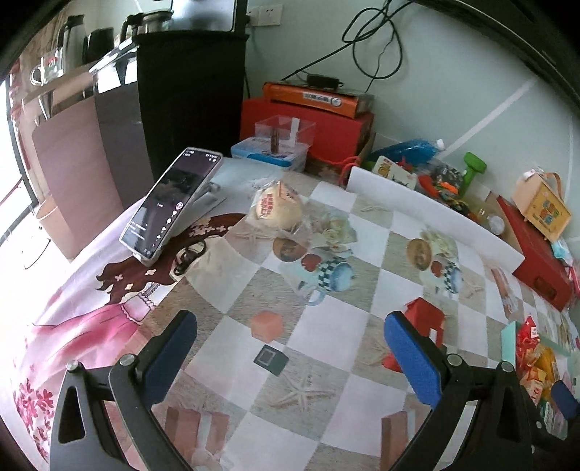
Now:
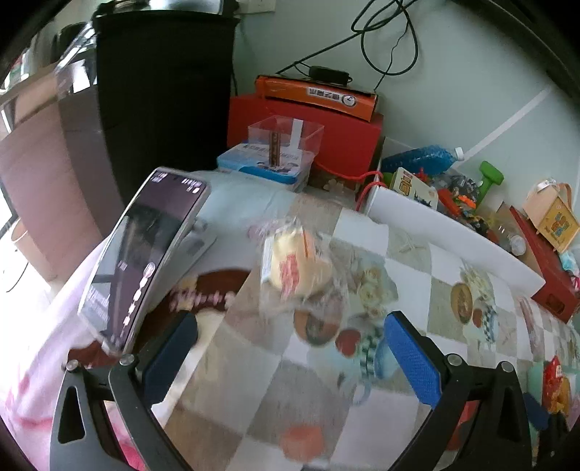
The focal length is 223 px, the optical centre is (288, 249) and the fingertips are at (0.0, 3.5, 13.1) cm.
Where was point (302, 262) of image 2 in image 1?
[276, 199]
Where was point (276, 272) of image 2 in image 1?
[259, 203]
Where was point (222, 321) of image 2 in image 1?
[223, 238]
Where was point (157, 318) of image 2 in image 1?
[177, 241]
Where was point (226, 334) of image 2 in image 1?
[224, 246]
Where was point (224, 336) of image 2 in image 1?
[223, 246]
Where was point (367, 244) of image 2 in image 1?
[336, 204]
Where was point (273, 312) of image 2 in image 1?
[259, 238]
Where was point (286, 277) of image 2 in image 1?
[264, 206]
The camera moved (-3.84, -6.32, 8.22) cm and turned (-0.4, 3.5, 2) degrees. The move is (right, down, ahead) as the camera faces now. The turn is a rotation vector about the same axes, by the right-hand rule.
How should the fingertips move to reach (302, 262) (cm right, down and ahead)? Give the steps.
Match in image 1: (276, 199)
Lens distortion: small
Corrected for the turn = (276, 199) rotated by (0.4, -3.5, -2) degrees = (260, 198)
Parallax in y = 198 − 262 = -64 px
Pixels from centre = 198 − 249 = -51 px
Depth = (focal length × move down − pixels from centre × move ahead) ÷ parallax = (223 × (-6.32) − (-51) × 8.22) ÷ (-64) = (-1409.36 − (-419.22)) ÷ (-64) = -990.14 ÷ (-64) = 15.5 cm
Right of the camera = (x − centre x) × depth ÷ focal length = (302 − 288) × 15.5 ÷ 223 = 1.0 cm
Down from the camera = (y − centre y) × depth ÷ focal length = (262 − 249) × 15.5 ÷ 223 = 0.9 cm
Offset = (right, down, depth) − fingertips = (1.0, 0.9, 15.5) − (0.0, 3.5, 13.1) = (1.0, -2.6, 2.4) cm
Between the fingers? no
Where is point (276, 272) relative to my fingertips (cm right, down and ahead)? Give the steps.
Match in image 1: (259, 203)
Lens distortion: small
Corrected for the turn = (259, 203) rotated by (0.4, -3.5, -2) degrees = (243, 202)
Parallax in y = 202 − 272 = -70 px
Pixels from centre = 202 − 249 = -47 px
Depth = (focal length × move down − pixels from centre × move ahead) ÷ parallax = (223 × (-6.32) − (-47) × 8.22) ÷ (-70) = (-1409.36 − (-386.34)) ÷ (-70) = -1023.02 ÷ (-70) = 14.6 cm
Right of the camera = (x − centre x) × depth ÷ focal length = (276 − 288) × 14.6 ÷ 223 = -0.8 cm
Down from the camera = (y − centre y) × depth ÷ focal length = (272 − 249) × 14.6 ÷ 223 = 1.5 cm
Offset = (right, down, depth) − fingertips = (-0.8, 1.5, 14.6) − (0.0, 3.5, 13.1) = (-0.8, -2.0, 1.5) cm
Between the fingers? no
